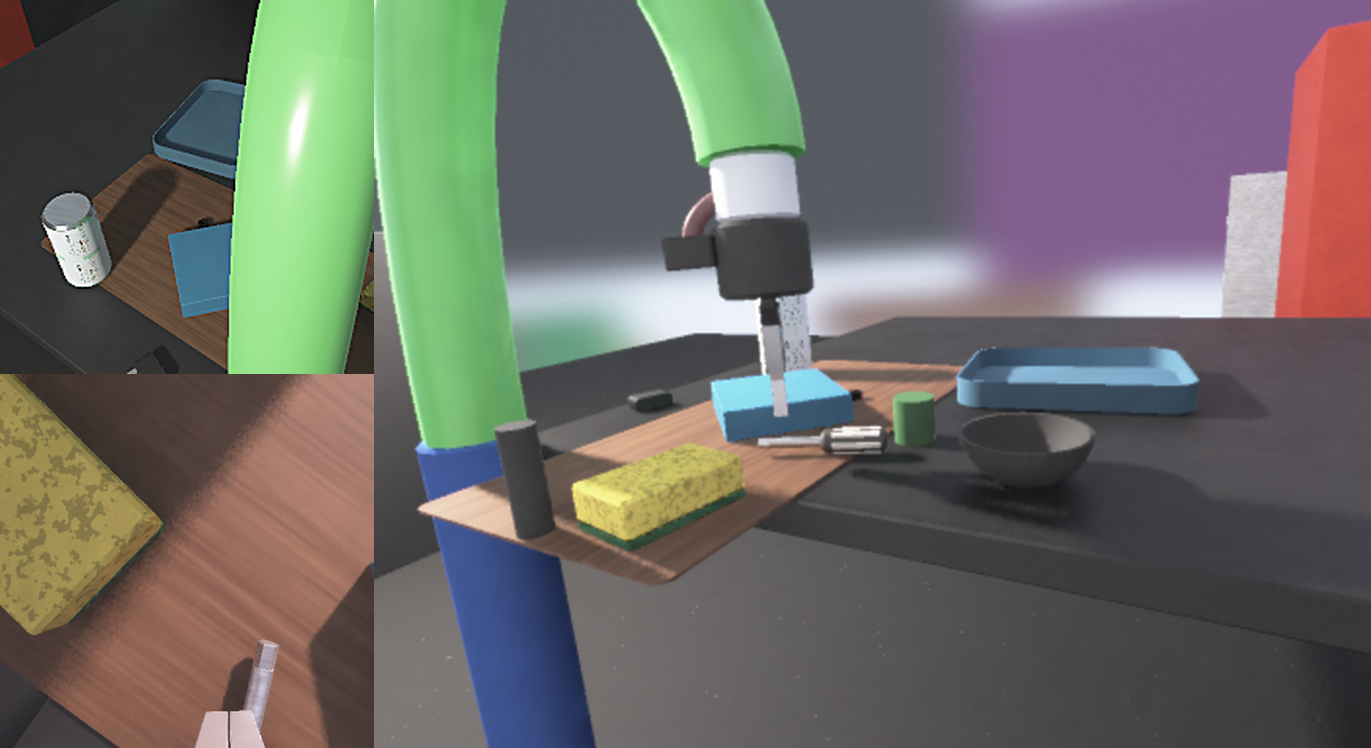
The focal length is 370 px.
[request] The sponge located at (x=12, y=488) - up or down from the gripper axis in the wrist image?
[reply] Head up to aim at the sponge located at (x=12, y=488).
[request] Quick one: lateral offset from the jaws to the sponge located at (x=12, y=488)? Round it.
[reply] It's 0.07 m left.
